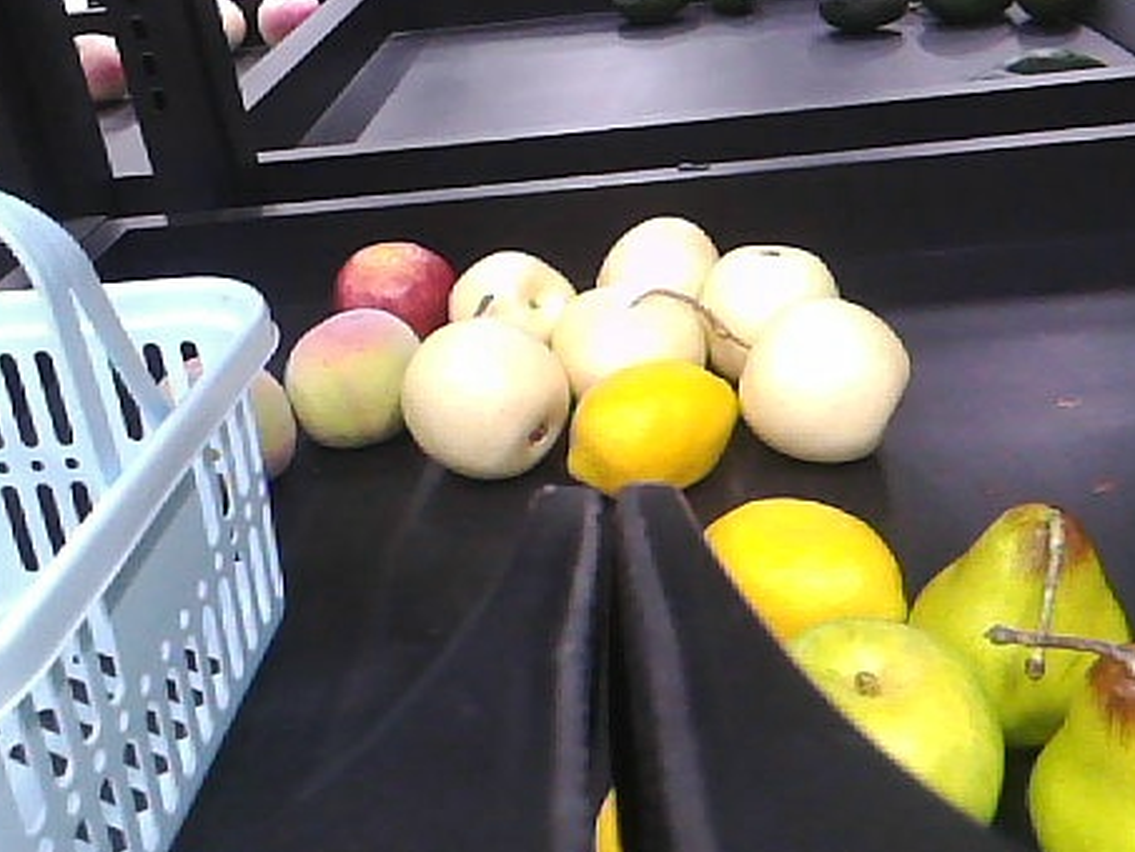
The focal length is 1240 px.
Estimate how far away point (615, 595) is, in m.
0.102
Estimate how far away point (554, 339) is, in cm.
67.1
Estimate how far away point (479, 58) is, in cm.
143.3
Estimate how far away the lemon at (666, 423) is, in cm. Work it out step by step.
True size ≈ 8.3 cm
Endpoints: (571, 433), (738, 417)
Apparent size = √((738 - 571)² + (433 - 417)²) = 168 px
Depth = focal length · true size / apparent size = 1240 · 8.3 / 168 = 61.3 cm
